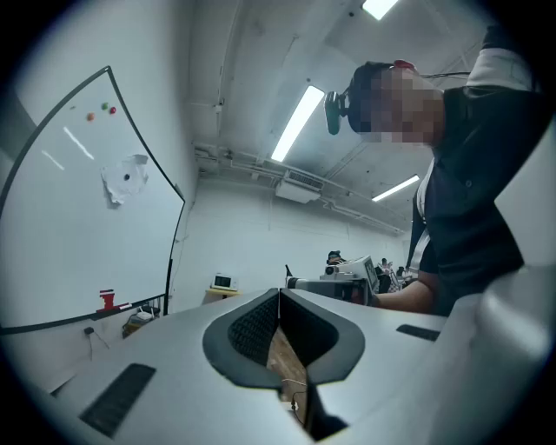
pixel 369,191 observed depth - 339 cm.
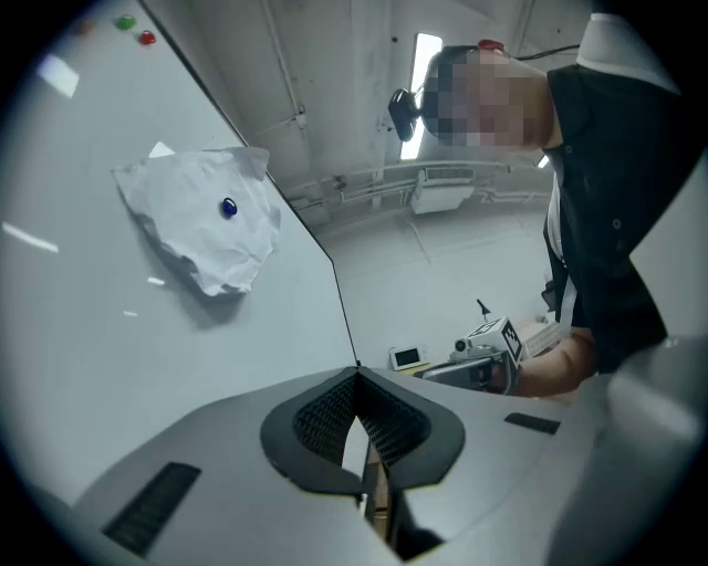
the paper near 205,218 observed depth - 17 cm.
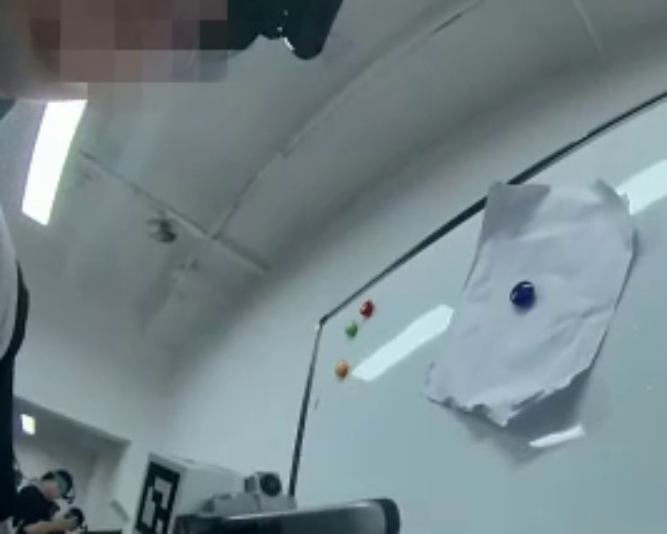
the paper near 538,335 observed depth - 33 cm.
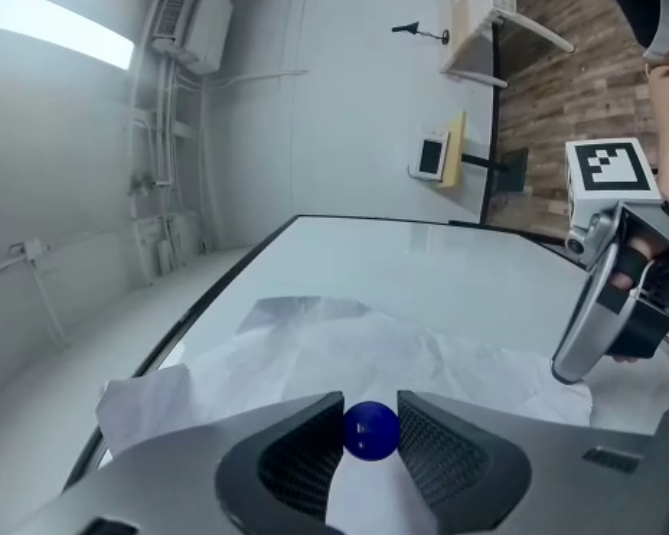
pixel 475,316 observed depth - 23 cm.
